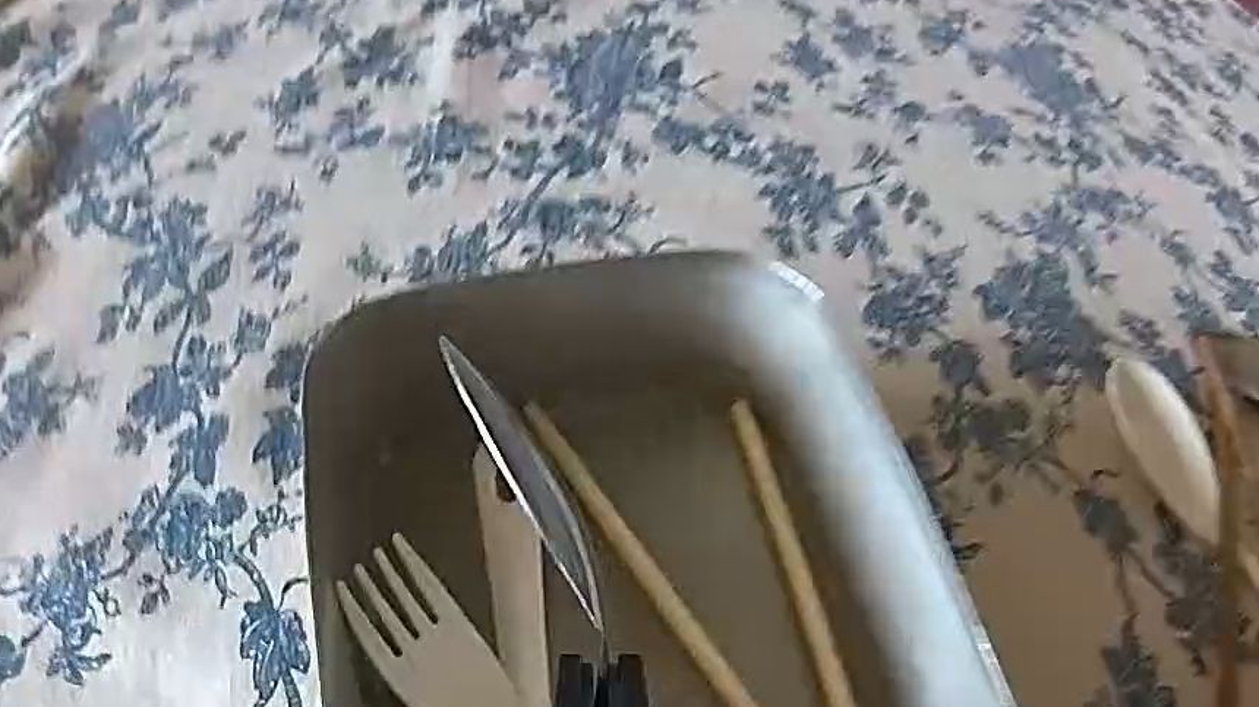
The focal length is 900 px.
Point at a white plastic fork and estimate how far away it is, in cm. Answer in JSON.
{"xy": [410, 628], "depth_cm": 19.7}
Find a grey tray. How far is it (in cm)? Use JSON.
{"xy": [639, 352], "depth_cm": 23.7}
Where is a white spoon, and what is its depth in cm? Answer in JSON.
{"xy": [1158, 431], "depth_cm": 25.3}
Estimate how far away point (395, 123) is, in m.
0.339
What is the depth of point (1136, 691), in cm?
20.7
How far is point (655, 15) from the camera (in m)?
0.403
